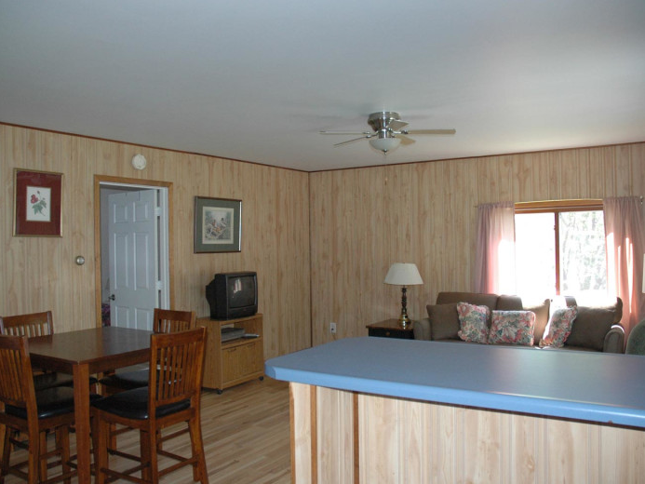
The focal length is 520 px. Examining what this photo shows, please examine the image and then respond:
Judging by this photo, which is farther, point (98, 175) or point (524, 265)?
point (524, 265)

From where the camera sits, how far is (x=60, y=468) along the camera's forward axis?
135 inches

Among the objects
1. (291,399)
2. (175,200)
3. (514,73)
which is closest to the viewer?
(291,399)

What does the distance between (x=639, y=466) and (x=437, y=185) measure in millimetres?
4834

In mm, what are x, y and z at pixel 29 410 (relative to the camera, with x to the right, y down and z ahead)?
(-1495, 861, 2631)

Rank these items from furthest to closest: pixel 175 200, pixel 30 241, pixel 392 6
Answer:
pixel 175 200 → pixel 30 241 → pixel 392 6

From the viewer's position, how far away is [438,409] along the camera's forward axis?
1.63 metres

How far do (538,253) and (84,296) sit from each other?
453 cm

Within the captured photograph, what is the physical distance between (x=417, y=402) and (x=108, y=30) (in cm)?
195

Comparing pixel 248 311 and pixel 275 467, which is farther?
pixel 248 311

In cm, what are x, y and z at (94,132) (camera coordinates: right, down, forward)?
(-186, -89, 422)

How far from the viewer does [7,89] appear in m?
3.03

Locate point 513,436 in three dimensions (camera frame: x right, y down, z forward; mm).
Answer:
(553, 565, 1535)

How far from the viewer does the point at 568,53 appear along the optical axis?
103 inches

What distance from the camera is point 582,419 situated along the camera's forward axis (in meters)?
1.15

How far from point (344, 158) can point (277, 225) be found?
3.97 feet

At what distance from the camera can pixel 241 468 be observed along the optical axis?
3401 millimetres

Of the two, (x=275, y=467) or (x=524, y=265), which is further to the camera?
(x=524, y=265)

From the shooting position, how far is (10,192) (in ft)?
12.7

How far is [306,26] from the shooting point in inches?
87.5

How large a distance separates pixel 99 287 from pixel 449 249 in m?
3.68

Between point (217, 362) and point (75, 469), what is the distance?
2.08 m

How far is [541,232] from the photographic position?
18.7 feet
